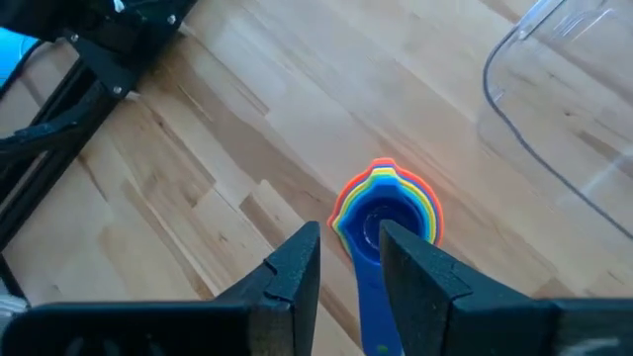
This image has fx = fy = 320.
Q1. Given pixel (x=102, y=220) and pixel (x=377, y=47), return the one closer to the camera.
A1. pixel (x=377, y=47)

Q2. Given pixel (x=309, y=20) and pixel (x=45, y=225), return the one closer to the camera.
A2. pixel (x=309, y=20)

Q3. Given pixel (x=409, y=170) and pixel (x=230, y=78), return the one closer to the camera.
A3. pixel (x=409, y=170)

